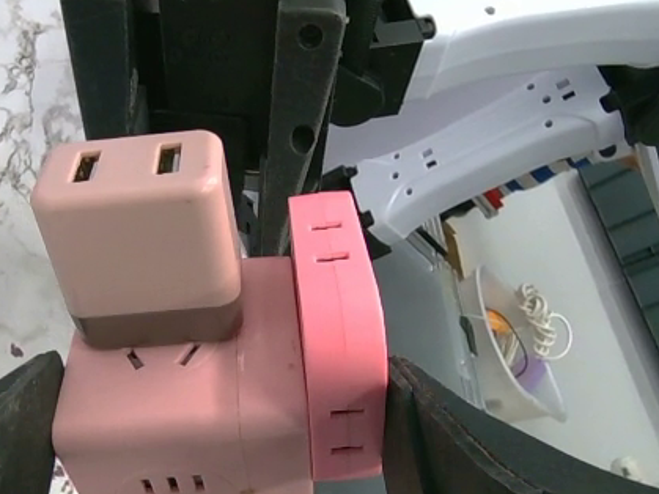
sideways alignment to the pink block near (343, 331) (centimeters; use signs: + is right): 2.6
